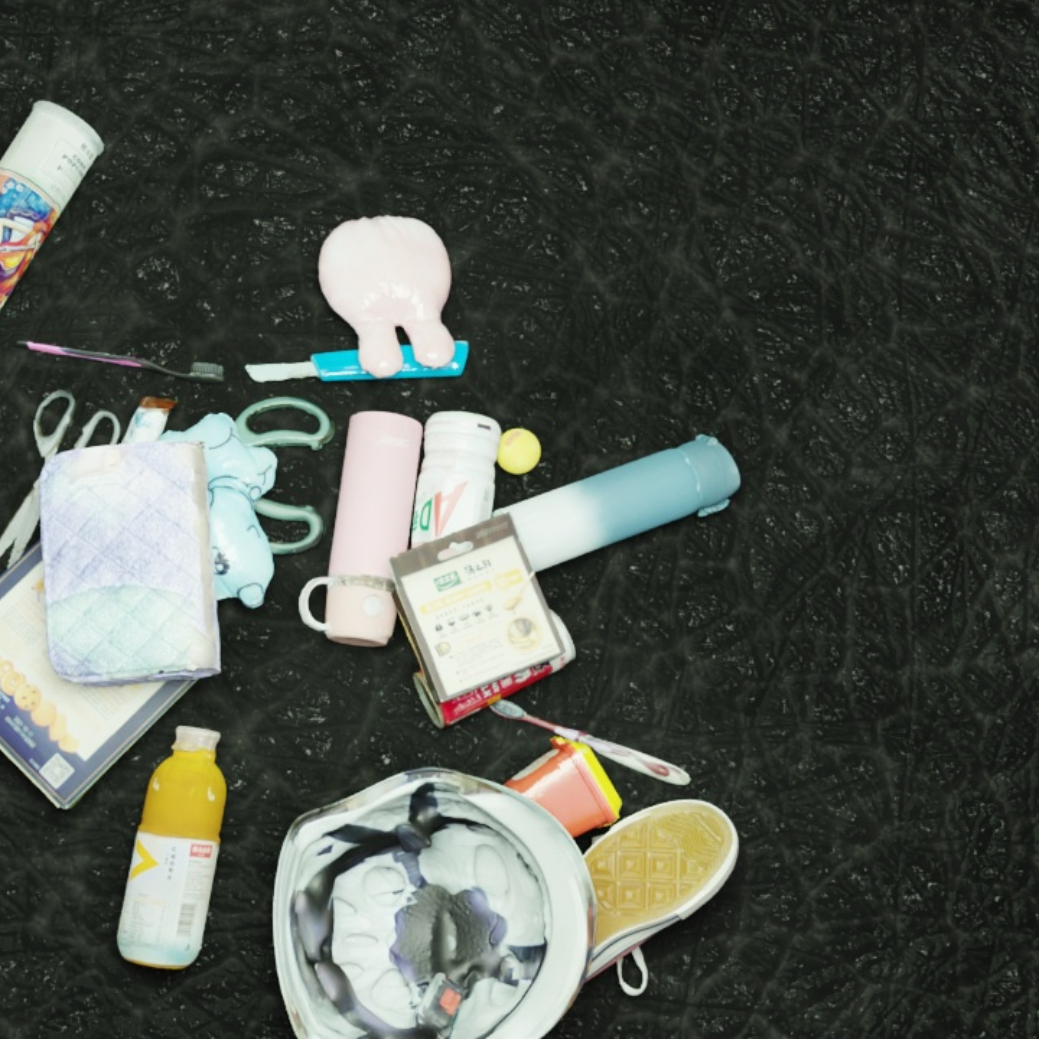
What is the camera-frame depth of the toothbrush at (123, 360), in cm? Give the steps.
Edge pixels: (29, 350), (223, 372)
Actual size parallel to the image plane: about 17.5 cm
Apparent size = sqrt((223 - 29)^2 + (372 - 350)^2) = 195 px
Focal length: about 1320 px
Depth = focal length * actual size / apparent size = 1320 * 17.5 / 195 = 118.5 cm
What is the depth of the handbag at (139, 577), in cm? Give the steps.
Edge pixels: (128, 444), (128, 683)
Actual size parallel to the image plane: about 19.4 cm
Apparent size = 683 - 444 = 239 px
Depth = focal length * actual size / apparent size = 1320 * 19.4 / 239 = 107.1 cm
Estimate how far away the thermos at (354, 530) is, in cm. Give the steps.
Edge pixels: (378, 410), (341, 643)
Actual size parallel to the image plane: about 20.4 cm
Apparent size = sqrt((378 - 341)^2 + (643 - 410)^2) = 236 px
Depth = focal length * actual size / apparent size = 1320 * 20.4 / 236 = 114.1 cm
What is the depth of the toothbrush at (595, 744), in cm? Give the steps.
Edge pixels: (491, 704), (690, 781)
Actual size parallel to the image plane: about 18.6 cm
Apparent size = sqrt((690 - 491)^2 + (781 - 704)^2) = 213 px
Depth = focal length * actual size / apparent size = 1320 * 18.6 / 213 = 115.3 cm
